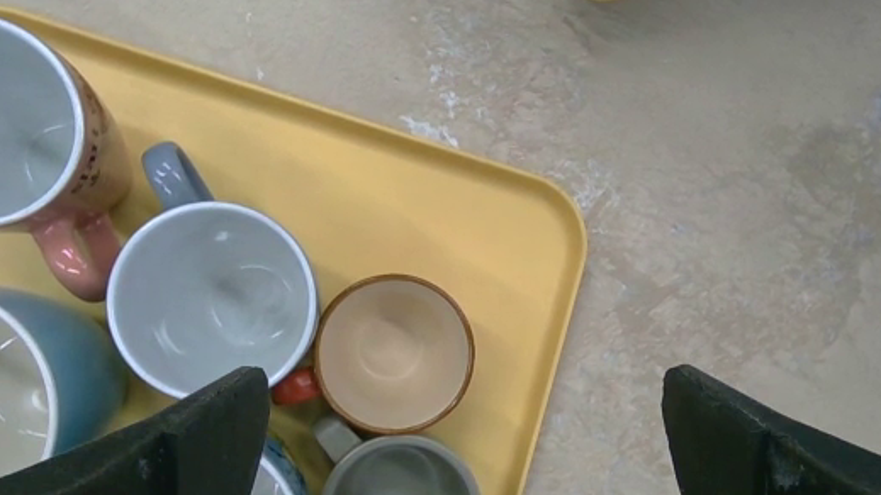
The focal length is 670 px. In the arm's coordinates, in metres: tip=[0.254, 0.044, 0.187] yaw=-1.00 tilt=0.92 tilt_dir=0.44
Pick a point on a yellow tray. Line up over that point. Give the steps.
Yellow tray: pixel (374, 197)
Where the gripper would land: (409, 345)
Offset right in the image ~ -0.016 m
Offset up in the image ~ 0.071 m
Image right, in the arm's axes = (cos(yaw), sin(yaw)) = (cos(-1.00), sin(-1.00)) = (0.540, -0.841)
Image up, in the arm's axes = (-sin(yaw), cos(yaw)) = (0.841, 0.540)
Move = offset right * image right + offset up * image up = -0.016 * (0.540, -0.841) + 0.071 * (0.841, 0.540) = (0.051, 0.052) m
Target = tip + move = (0.254, 0.044) + (0.051, 0.052) = (0.305, 0.096) m
Distance to move = sqrt(0.051**2 + 0.052**2) = 0.073 m
Already lined up (within 0.02 m)? 0.073 >= 0.02, so no
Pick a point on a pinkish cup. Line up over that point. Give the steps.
Pinkish cup: pixel (19, 146)
Where the gripper would land: (409, 345)
Offset right in the image ~ -0.163 m
Offset up in the image ~ 0.085 m
Image right, in the arm's axes = (cos(yaw), sin(yaw)) = (cos(-1.00), sin(-1.00)) = (0.540, -0.841)
Image up, in the arm's axes = (-sin(yaw), cos(yaw)) = (0.841, 0.540)
Move = offset right * image right + offset up * image up = -0.163 * (0.540, -0.841) + 0.085 * (0.841, 0.540) = (-0.017, 0.183) m
Target = tip + move = (0.254, 0.044) + (-0.017, 0.183) = (0.237, 0.227) m
Distance to move = sqrt((-0.017)**2 + 0.183**2) = 0.184 m
Already lined up (within 0.02 m)? 0.184 >= 0.02, so no
